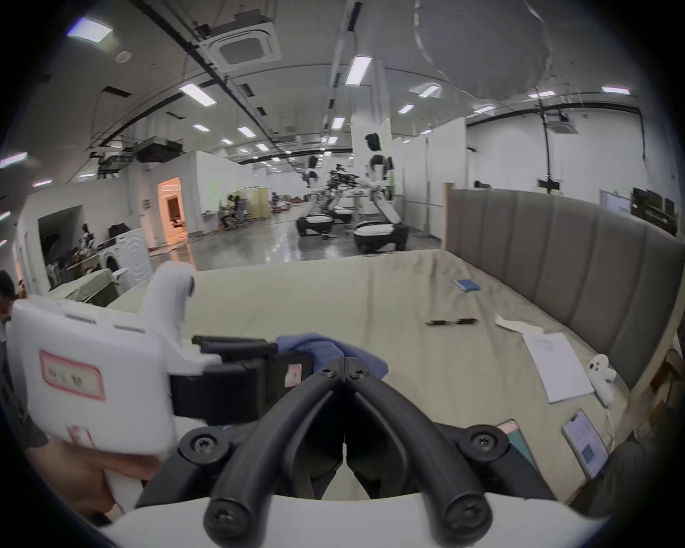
measured depth of the spot at 362,184: 2.20m
which farther the spot at 405,327 or the spot at 440,211: the spot at 440,211
larger camera distance the spot at 424,217 or the spot at 450,310: the spot at 424,217
the spot at 507,305 z-depth: 0.49m
